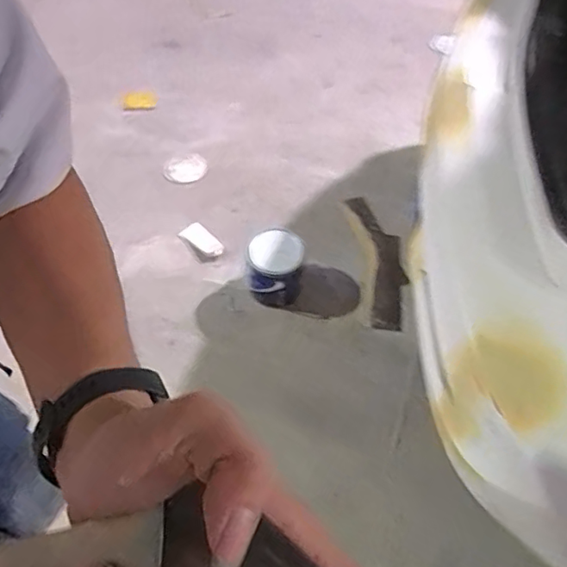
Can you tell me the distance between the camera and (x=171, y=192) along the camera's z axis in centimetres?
163.1

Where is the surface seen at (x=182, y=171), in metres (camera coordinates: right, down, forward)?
(-0.293, -0.325, 1.626)

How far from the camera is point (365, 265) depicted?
5.034 feet

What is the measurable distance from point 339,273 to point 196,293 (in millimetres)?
386

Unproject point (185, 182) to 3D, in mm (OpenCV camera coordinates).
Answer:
(-283, -294, 1626)

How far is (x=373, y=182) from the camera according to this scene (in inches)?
69.90

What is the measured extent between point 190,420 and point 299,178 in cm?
152.7

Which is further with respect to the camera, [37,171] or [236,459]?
[37,171]

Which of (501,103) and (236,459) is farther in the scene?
(501,103)

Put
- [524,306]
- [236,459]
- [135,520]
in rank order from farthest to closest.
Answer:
[524,306]
[135,520]
[236,459]

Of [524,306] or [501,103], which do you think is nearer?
[524,306]

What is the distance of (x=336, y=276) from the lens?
152.5 centimetres

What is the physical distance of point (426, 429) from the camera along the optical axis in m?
1.278

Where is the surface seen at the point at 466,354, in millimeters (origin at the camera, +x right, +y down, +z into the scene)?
(273, 106, 831)

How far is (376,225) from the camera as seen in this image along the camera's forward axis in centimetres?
157.7

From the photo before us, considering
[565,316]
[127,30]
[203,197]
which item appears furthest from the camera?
[127,30]

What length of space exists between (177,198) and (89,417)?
1439mm

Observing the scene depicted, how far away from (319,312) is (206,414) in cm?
127.8

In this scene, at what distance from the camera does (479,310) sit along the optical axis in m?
0.843

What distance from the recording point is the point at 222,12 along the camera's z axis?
1902mm

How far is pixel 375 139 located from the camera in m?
1.757

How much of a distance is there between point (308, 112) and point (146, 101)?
51.0 centimetres

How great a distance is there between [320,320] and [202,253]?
361 millimetres
